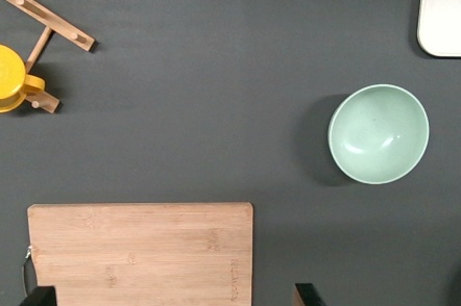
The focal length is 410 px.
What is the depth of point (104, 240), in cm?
59.8
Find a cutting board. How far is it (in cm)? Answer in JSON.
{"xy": [149, 278], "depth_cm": 60.9}
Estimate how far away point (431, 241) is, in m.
0.622
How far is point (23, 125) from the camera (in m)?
0.580
